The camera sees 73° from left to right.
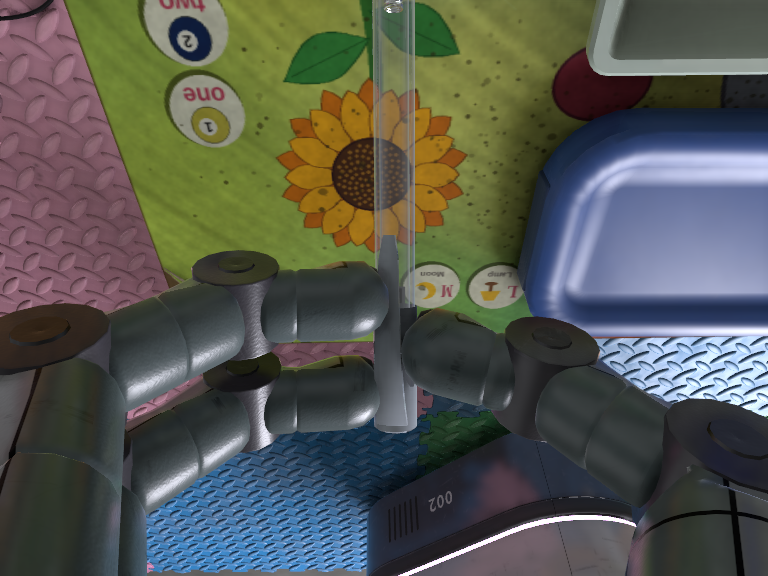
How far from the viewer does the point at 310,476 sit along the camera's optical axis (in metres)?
0.914

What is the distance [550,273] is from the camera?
20.5 cm

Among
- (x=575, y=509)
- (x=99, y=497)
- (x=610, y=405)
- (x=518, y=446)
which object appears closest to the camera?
(x=99, y=497)

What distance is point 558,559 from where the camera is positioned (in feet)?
2.072

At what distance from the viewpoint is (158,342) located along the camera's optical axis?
3.15 inches

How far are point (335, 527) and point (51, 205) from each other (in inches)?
31.32

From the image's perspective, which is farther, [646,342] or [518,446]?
[518,446]

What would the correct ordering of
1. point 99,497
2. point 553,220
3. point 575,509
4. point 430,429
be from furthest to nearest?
point 430,429, point 575,509, point 553,220, point 99,497

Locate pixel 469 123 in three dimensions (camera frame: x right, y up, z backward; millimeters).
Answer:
(30, 58, -182)

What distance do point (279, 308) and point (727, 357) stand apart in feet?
2.636

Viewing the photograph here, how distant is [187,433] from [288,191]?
0.405 feet

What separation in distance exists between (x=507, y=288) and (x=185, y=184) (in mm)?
141

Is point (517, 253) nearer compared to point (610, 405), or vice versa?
point (610, 405)

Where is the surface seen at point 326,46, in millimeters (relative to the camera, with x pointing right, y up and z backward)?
(-18, 77, -165)

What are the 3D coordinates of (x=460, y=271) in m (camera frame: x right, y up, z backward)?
(0.033, 0.007, -0.225)

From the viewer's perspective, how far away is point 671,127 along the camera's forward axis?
0.168 metres

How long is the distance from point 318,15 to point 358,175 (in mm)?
56

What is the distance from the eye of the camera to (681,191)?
18.6 cm

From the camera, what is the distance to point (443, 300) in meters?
0.236

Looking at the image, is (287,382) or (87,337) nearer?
(87,337)

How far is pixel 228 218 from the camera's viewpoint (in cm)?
20.7

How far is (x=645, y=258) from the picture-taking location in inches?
8.10

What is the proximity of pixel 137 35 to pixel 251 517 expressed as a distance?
3.325ft
